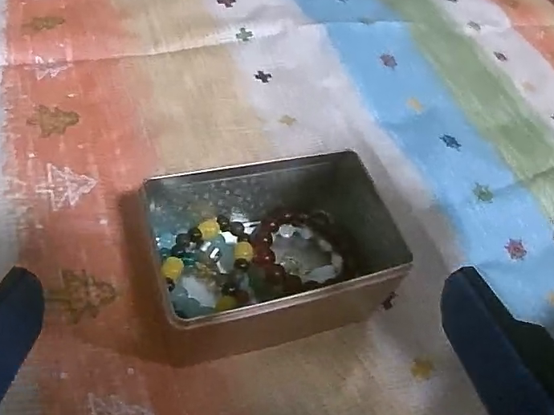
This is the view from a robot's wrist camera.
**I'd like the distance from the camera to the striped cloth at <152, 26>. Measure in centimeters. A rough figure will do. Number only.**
48

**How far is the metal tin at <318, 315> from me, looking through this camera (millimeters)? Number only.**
267

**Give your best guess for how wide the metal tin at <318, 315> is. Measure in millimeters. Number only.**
150

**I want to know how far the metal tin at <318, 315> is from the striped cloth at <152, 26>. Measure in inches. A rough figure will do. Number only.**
13

